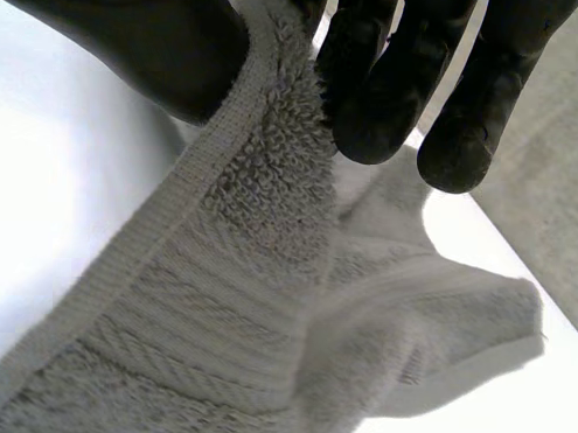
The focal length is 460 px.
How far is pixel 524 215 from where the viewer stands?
1.983ft

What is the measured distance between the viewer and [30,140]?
233mm

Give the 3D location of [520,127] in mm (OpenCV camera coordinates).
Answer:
(318, -122, 612)

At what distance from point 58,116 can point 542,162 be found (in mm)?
572

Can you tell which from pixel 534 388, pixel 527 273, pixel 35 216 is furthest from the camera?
pixel 527 273

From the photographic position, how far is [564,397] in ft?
1.339

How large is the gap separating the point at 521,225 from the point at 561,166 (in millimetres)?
92

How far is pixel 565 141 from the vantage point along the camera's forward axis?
0.571m

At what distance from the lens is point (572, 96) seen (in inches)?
22.32

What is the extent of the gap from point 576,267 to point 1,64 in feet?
2.026

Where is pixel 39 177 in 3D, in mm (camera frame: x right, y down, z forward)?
(-118, -18, 221)

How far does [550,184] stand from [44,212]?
58.7 cm

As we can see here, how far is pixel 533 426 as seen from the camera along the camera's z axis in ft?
1.120

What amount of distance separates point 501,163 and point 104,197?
557mm

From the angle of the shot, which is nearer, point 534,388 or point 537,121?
point 534,388

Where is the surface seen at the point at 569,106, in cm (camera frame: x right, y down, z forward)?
(36.2, -14.2, 57.0)

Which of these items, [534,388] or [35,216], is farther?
[534,388]

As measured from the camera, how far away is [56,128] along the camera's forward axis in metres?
0.246

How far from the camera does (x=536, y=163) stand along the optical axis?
1.954 feet

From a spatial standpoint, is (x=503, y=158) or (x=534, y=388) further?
(x=503, y=158)

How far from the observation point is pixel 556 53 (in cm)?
58.2

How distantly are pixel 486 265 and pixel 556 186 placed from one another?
0.171 metres

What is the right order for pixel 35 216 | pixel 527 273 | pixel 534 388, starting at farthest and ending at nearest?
1. pixel 527 273
2. pixel 534 388
3. pixel 35 216
